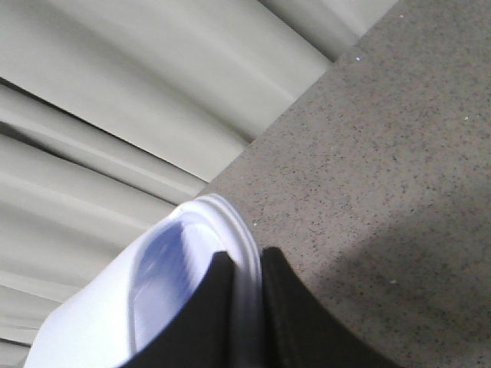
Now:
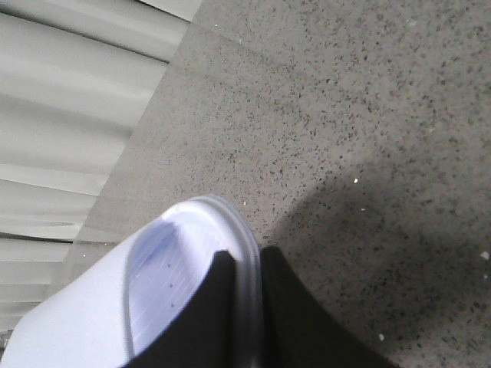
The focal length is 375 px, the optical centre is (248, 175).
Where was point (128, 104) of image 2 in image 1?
[133, 234]
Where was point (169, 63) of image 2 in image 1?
hidden
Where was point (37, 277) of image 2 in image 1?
out of view
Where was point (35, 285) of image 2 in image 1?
out of view
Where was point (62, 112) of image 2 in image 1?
[70, 232]
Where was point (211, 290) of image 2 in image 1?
on the gripper
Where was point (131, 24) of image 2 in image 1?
[158, 178]
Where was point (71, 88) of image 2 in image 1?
[87, 216]
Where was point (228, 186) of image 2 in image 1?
hidden
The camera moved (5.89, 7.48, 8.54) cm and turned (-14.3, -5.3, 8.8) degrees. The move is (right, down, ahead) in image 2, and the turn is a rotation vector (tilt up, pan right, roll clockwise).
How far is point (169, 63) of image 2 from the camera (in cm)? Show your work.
Match in image 1: hidden, so can't triangulate
Estimated depth ≈ 55.3 cm
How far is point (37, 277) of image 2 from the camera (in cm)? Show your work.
Match in image 1: out of view, so can't triangulate
Estimated depth ≈ 103.2 cm
